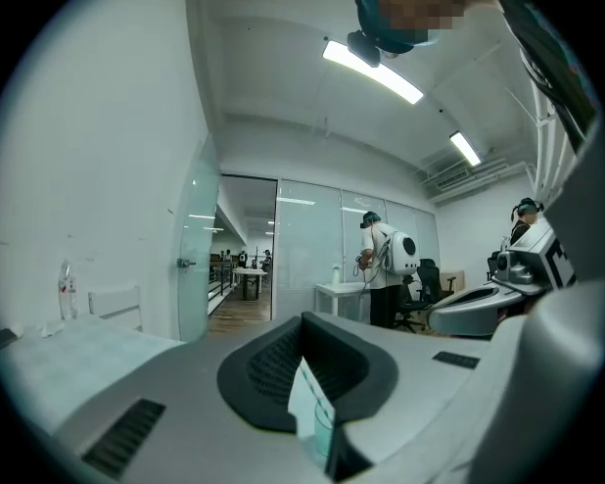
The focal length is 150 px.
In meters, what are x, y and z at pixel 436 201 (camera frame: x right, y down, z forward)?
(3.922, -1.181, 3.398)

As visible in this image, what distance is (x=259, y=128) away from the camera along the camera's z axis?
2.168 meters

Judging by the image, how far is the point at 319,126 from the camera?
7.260ft

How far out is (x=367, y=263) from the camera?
1549mm

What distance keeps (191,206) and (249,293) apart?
3.569 m

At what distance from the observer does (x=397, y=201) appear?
2.948 meters

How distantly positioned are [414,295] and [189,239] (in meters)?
3.909

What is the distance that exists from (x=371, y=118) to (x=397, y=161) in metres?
1.742

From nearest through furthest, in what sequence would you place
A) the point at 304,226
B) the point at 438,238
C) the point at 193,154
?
the point at 193,154
the point at 304,226
the point at 438,238

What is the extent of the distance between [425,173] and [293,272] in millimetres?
4581

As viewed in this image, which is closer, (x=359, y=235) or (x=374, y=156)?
(x=359, y=235)

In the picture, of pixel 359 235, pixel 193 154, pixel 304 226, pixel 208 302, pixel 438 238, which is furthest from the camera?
pixel 438 238

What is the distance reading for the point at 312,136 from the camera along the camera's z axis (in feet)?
8.100

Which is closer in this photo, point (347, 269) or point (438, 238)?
point (347, 269)

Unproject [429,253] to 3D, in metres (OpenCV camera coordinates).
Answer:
(3.260, 0.296, 3.132)

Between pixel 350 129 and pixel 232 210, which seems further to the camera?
pixel 232 210

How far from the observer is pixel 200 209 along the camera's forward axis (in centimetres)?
133.6

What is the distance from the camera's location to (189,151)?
1018mm

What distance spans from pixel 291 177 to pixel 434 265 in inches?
113.58

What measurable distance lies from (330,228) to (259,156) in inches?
64.45

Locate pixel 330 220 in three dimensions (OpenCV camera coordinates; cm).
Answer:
(45.0, -34.0, 234.4)

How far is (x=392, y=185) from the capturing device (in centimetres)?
296.5

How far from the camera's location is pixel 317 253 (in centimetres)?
220.2
